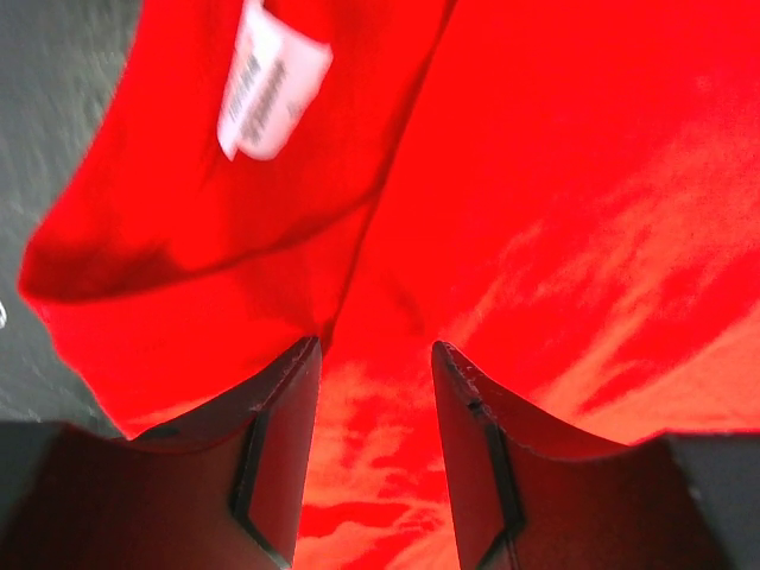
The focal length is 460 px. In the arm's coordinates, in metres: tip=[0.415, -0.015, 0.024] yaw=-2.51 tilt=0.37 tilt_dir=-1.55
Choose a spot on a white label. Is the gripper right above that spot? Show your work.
White label: pixel (289, 83)
Spot straight below the gripper: (371, 337)
Offset right in the image ≈ -0.021 m
Offset up in the image ≈ 0.082 m
Image right, in the arm's axes = (cos(yaw), sin(yaw)) = (cos(-2.51), sin(-2.51)) = (-0.807, -0.590)
Image up, in the arm's axes = (-sin(yaw), cos(yaw)) = (0.590, -0.807)
Move = offset right · image right + offset up · image up = -0.021 · (-0.807, -0.590) + 0.082 · (0.590, -0.807) = (0.065, -0.054) m
Goal = tip + move = (0.415, -0.015) + (0.065, -0.054) = (0.480, -0.069) m
Length of the move = √(0.065² + (-0.054)²) = 0.085 m
Lined up (within 0.02 m)? 0.085 ≥ 0.02, so no
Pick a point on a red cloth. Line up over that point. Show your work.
Red cloth: pixel (526, 189)
Spot straight below the gripper: (371, 337)
Offset right in the image ≈ 0.047 m
Offset up in the image ≈ 0.049 m
Image right, in the arm's axes = (cos(yaw), sin(yaw)) = (cos(-2.51), sin(-2.51)) = (-0.807, -0.590)
Image up, in the arm's axes = (-sin(yaw), cos(yaw)) = (0.590, -0.807)
Move = offset right · image right + offset up · image up = 0.047 · (-0.807, -0.590) + 0.049 · (0.590, -0.807) = (-0.009, -0.067) m
Goal = tip + move = (0.415, -0.015) + (-0.009, -0.067) = (0.406, -0.082) m
Length of the move = √((-0.009)² + (-0.067)²) = 0.068 m
Already lined up (within 0.02 m)? 0.068 ≥ 0.02, so no
